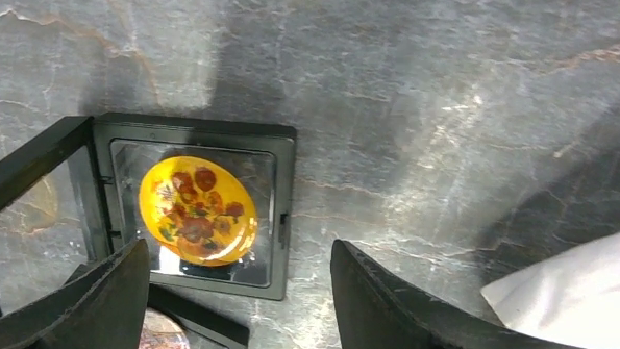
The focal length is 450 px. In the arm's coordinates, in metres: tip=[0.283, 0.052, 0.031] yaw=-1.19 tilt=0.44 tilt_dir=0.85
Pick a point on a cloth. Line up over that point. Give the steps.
Cloth: at (593, 300)
Going straight down, the gripper lands at: (243, 241)
Offset right in the image ~ 0.103 m
Offset up in the image ~ 0.001 m
Image right, in the arm's axes = (cos(yaw), sin(yaw)) = (cos(-1.19), sin(-1.19)) = (0.372, -0.928)
Image up, in the arm's axes = (-sin(yaw), cos(yaw)) = (0.928, 0.372)
Move = offset right * image right + offset up * image up = 0.103 * (0.372, -0.928) + 0.001 * (0.928, 0.372) = (0.039, -0.095) m
Target = tip + move = (0.283, 0.052) + (0.039, -0.095) = (0.322, -0.043) m
Distance to move = sqrt(0.039**2 + (-0.095)**2) = 0.103 m
Lined up already (within 0.02 m)? 0.103 >= 0.02, so no
